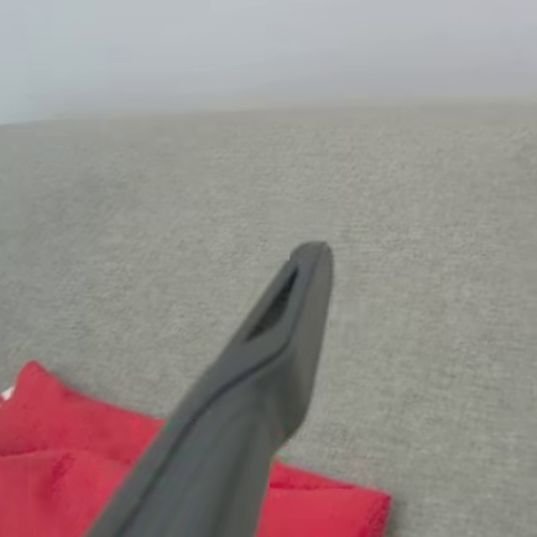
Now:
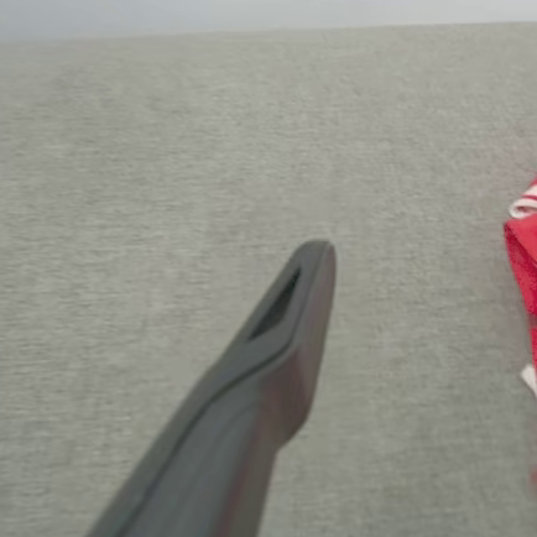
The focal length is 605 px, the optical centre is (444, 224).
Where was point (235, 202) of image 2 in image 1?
out of view
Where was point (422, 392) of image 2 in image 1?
out of view
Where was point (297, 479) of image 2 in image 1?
out of view
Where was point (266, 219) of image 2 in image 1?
out of view
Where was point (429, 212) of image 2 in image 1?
out of view
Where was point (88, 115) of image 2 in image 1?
out of view
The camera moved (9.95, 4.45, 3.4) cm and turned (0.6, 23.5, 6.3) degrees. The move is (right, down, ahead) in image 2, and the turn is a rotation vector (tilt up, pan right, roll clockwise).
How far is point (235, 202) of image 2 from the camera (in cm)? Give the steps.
In image 1: out of view, so can't triangulate
Estimated depth: about 25.3 cm
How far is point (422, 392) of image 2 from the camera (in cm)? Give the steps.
In image 1: out of view, so can't triangulate
Estimated depth: about 19.8 cm
